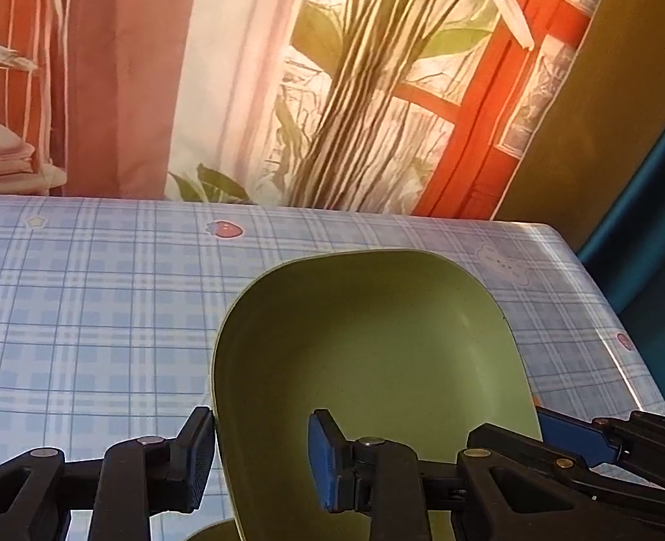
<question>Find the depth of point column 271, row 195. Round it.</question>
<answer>around 21 inches</answer>
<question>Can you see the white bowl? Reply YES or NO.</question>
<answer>NO</answer>
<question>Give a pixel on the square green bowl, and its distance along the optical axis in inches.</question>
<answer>column 372, row 360, 8 inches</answer>
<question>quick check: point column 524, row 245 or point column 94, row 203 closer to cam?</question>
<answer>point column 94, row 203</answer>
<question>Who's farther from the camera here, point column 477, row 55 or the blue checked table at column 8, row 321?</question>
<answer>point column 477, row 55</answer>
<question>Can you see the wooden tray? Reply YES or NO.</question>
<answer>NO</answer>
